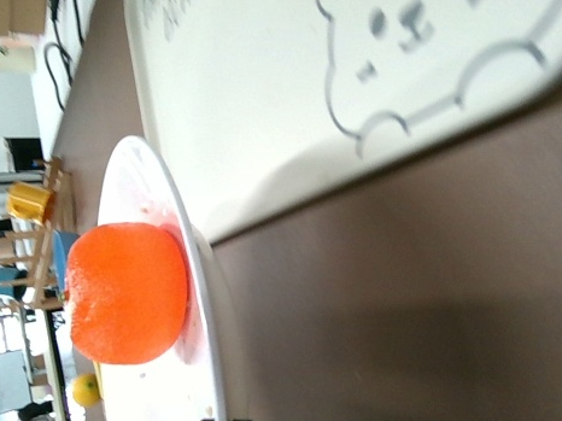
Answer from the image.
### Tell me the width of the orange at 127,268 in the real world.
5.4 centimeters

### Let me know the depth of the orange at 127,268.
21.4 centimeters

